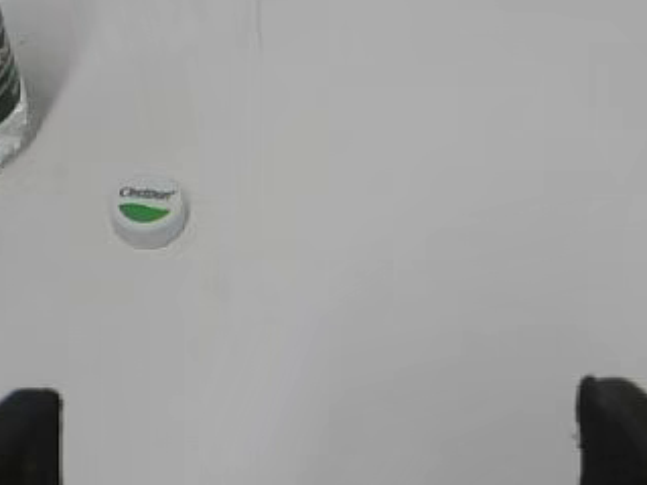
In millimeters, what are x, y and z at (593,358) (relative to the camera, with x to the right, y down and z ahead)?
(108, 47, 399)

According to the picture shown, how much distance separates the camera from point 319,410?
1.244 feet

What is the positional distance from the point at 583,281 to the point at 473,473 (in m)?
0.102

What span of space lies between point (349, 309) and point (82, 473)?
0.122m

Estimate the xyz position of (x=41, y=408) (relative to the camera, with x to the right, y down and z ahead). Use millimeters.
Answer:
(-31, 19, 111)

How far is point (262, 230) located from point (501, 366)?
4.56 inches

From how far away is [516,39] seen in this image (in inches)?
19.72

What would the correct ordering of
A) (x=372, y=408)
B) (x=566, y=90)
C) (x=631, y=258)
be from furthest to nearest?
(x=566, y=90)
(x=631, y=258)
(x=372, y=408)

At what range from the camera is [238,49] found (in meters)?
0.488

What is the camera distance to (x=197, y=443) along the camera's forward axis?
0.369 meters

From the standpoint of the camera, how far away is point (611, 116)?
0.475 m

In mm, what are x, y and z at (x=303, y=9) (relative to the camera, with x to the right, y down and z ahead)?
(-10, -118, 506)

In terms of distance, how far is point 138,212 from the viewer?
413 millimetres

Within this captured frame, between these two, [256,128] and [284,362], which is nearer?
[284,362]

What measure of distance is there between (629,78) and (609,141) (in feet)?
0.145

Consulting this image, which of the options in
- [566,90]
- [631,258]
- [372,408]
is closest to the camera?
[372,408]

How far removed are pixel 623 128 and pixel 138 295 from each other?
0.784 ft

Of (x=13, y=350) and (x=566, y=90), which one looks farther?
(x=566, y=90)

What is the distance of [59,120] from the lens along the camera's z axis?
1.494 feet

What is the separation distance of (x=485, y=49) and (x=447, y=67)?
2.4cm

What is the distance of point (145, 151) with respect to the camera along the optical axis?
1.470 feet

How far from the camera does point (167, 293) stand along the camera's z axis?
1.332 feet
